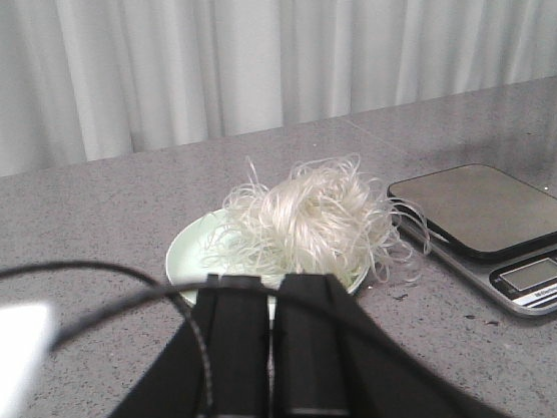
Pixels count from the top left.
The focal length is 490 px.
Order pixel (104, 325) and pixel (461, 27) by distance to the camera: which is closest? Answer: That's pixel (104, 325).
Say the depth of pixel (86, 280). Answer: Maybe 45.4 cm.
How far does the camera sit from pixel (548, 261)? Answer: That's 41.5 cm.
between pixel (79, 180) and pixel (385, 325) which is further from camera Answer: Pixel (79, 180) is further away.
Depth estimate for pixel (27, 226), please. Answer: The camera is 54.6 cm from pixel (27, 226).
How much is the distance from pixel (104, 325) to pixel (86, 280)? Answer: The distance is about 7.0 cm.
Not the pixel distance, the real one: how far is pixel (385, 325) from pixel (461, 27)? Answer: roughly 69.4 cm
